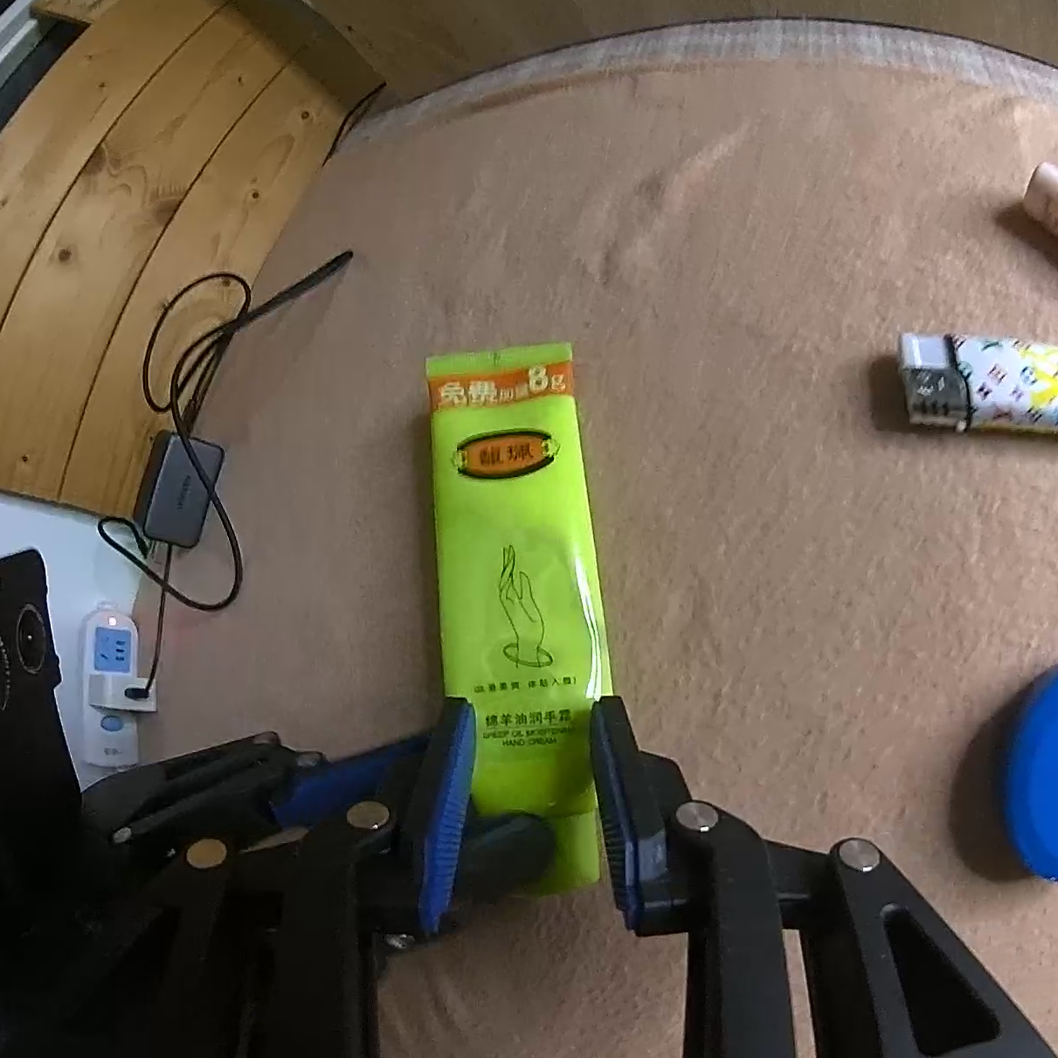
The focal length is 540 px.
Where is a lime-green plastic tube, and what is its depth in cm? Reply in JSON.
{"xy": [525, 653], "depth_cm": 13.5}
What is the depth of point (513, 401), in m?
0.151
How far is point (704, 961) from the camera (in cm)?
5.0
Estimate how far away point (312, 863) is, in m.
0.063
